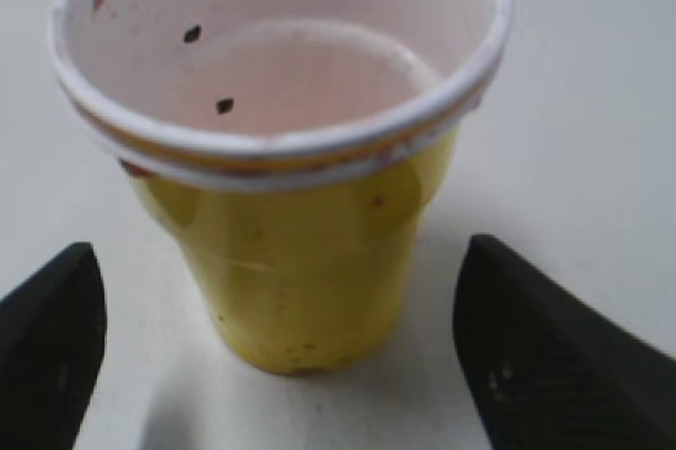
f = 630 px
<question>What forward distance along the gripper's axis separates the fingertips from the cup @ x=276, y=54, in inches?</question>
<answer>1.4</answer>
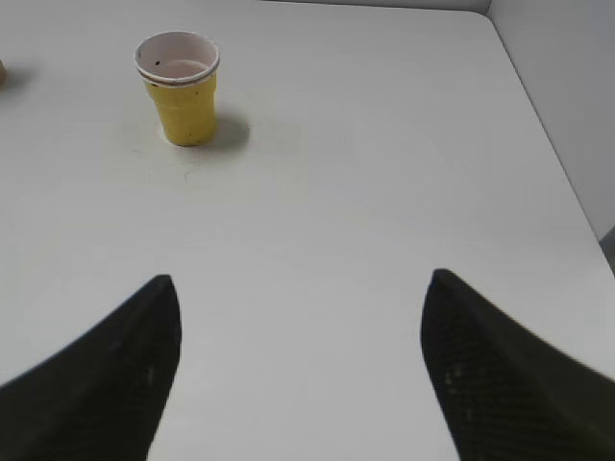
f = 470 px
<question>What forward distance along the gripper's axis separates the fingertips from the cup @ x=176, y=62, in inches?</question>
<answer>13.9</answer>
